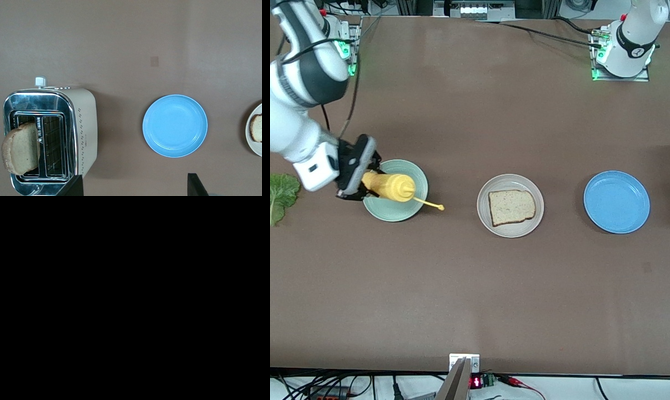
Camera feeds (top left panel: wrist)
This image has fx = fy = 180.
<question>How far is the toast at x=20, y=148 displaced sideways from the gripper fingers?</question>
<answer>Left: 0.250 m</answer>
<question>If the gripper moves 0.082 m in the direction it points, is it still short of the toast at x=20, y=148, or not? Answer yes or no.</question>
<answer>Yes</answer>
